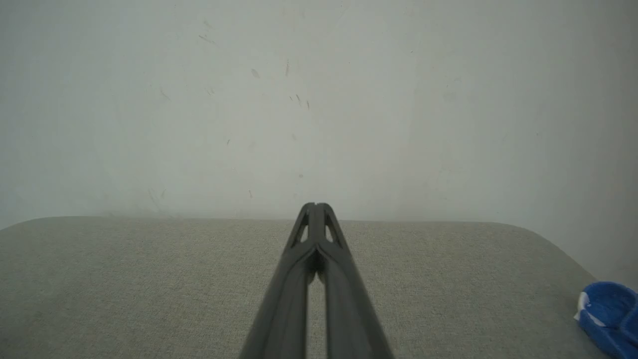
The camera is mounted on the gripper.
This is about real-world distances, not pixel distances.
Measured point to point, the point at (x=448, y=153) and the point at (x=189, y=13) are 548 millimeters apart.
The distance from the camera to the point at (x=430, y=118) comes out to 464 millimeters.
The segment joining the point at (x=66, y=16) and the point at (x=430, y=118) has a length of 722 millimeters.
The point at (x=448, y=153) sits 490 millimeters from the camera.
